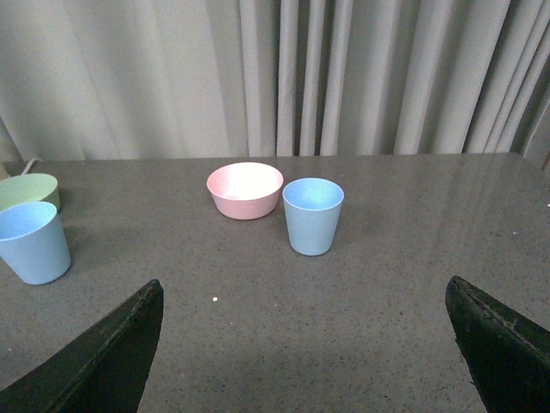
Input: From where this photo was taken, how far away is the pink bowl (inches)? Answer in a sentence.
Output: The camera is separated from the pink bowl by 23.4 inches.
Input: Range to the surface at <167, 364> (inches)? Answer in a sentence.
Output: The surface at <167, 364> is at a depth of 12.9 inches.
